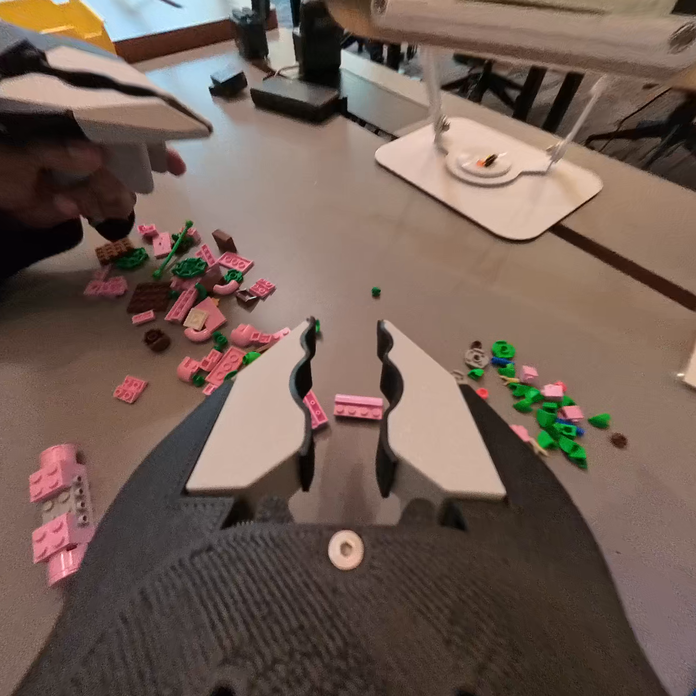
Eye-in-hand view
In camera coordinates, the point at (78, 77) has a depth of 17.0 cm.
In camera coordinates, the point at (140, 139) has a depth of 16.9 cm.
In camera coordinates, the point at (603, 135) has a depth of 152.9 cm.
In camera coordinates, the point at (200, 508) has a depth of 5.9 cm.
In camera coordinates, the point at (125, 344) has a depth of 23.4 cm.
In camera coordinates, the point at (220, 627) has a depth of 4.1 cm.
